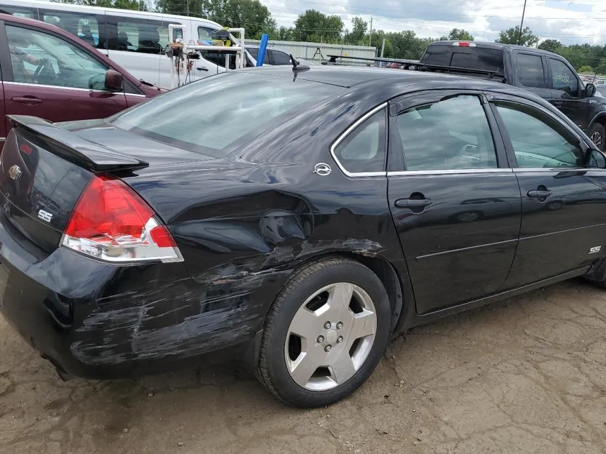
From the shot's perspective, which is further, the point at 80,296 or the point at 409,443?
the point at 409,443

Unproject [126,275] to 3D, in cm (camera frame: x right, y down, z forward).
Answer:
(-62, 17, 203)

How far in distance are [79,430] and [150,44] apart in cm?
1171

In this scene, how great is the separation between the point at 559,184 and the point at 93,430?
114 inches

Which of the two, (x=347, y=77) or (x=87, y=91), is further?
(x=87, y=91)

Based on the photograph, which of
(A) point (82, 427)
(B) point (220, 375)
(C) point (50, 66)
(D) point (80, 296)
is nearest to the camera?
(D) point (80, 296)

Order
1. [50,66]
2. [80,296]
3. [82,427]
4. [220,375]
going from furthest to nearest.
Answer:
[50,66] → [220,375] → [82,427] → [80,296]

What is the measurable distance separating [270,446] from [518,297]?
8.29 ft

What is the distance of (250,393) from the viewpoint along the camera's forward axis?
9.06 ft

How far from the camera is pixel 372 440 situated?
248cm

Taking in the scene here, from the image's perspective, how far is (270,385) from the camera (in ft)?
8.15

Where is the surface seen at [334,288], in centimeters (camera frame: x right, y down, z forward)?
(14, 28, 254)

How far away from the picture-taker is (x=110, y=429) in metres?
2.46

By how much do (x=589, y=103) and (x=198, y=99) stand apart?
8922 mm

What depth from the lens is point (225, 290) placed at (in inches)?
87.3

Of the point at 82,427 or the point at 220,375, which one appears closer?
the point at 82,427

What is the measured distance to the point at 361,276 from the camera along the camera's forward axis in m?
2.59

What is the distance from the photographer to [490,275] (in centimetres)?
321

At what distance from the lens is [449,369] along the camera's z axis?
10.2ft

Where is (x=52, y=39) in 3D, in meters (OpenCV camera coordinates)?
(-2.40, -1.80, 5.61)

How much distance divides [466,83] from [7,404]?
2.84 meters

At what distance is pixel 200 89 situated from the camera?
3362 mm

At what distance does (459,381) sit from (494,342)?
589 millimetres
